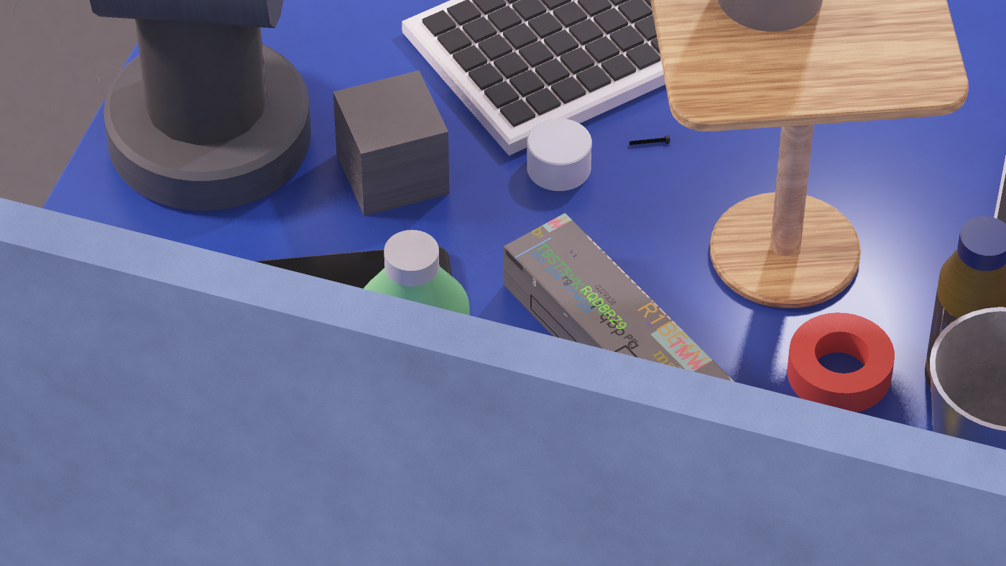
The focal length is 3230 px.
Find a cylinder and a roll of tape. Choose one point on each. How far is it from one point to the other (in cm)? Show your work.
Cylinder: pixel (559, 154), depth ≈ 199.3 cm
Roll of tape: pixel (846, 340), depth ≈ 191.2 cm
Gap across the image ≈ 20.3 cm
Depth gap = 199.3 - 191.2 = 8.1 cm
Straight-line distance = √(gap across the image² + depth gap²) = √(20.3² + 8.1²) = 21.9 cm
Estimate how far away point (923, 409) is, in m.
1.892
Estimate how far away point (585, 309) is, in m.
1.895
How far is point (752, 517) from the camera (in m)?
1.177
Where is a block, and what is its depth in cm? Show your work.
Position in the image: (391, 142)
Edge pixels: (376, 81), (408, 204)
Apparent size = √((408 - 376)² + (204 - 81)²) = 127 px
Actual size ≈ 7.8 cm
Depth = focal length · actual size / apparent size = 3230 · 7.8 / 127 = 198.4 cm
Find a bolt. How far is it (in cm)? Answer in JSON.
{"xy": [651, 141], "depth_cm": 203.1}
